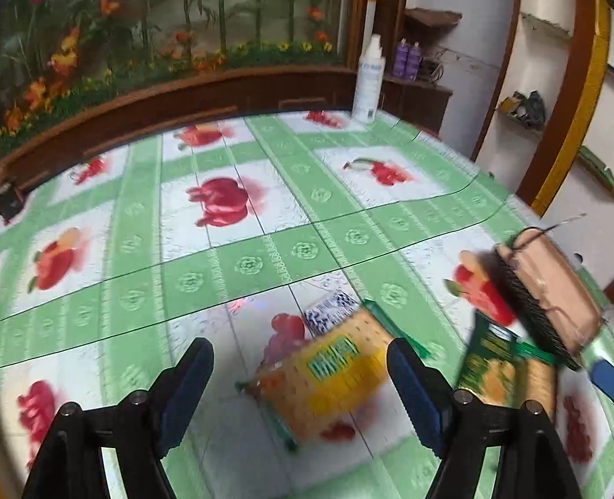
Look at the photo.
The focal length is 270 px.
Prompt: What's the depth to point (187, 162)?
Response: Estimated at 0.327 m.

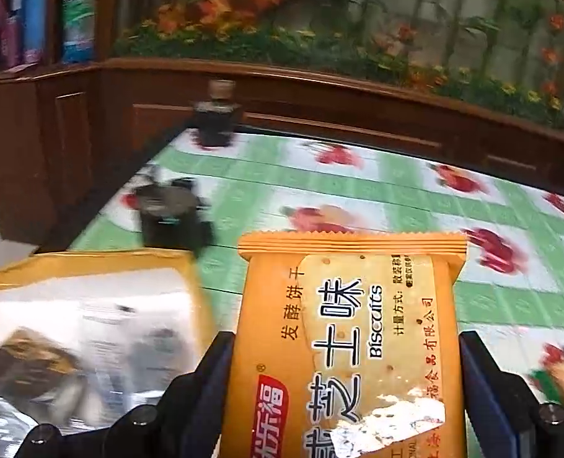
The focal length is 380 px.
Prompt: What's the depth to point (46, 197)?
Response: Estimated at 1.310 m.

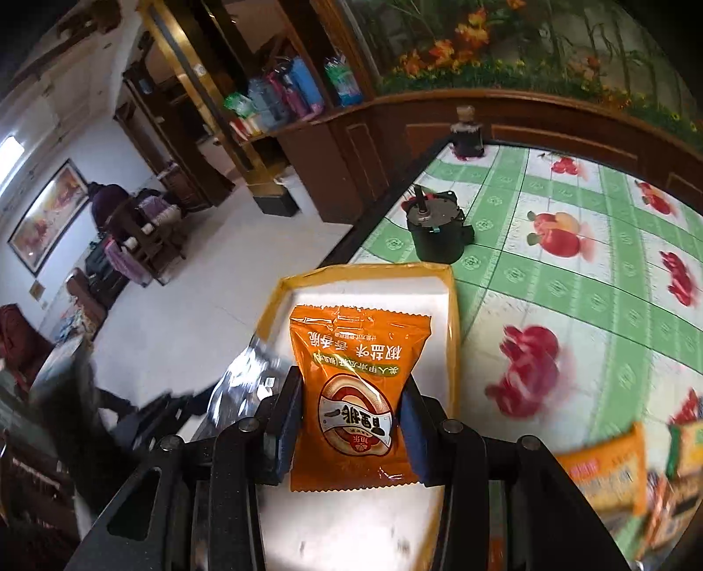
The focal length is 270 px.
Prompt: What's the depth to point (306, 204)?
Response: Estimated at 1.909 m.

